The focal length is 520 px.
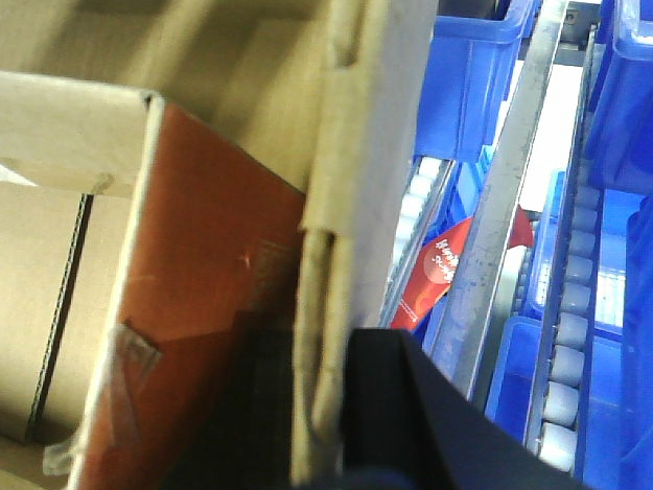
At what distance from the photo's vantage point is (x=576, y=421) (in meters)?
0.40

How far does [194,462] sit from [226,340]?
0.154 feet

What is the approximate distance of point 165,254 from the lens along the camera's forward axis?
0.10 m

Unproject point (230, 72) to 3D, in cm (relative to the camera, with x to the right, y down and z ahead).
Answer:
(-5.5, -10.0, 29.5)

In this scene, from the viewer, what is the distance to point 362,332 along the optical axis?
0.344ft

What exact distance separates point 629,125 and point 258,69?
407 millimetres

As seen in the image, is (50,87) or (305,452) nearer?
(305,452)

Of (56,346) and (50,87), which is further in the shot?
(56,346)

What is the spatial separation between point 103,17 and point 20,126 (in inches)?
8.17

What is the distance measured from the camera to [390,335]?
10.4cm

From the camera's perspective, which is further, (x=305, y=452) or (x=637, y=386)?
(x=637, y=386)

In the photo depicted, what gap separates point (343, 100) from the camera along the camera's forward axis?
0.08 m

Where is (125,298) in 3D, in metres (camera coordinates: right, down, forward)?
(-0.036, 0.009, 0.092)

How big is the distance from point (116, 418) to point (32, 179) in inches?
8.19

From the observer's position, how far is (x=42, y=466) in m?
0.23

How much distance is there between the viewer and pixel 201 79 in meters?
0.30

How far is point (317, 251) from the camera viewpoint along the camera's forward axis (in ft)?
0.27
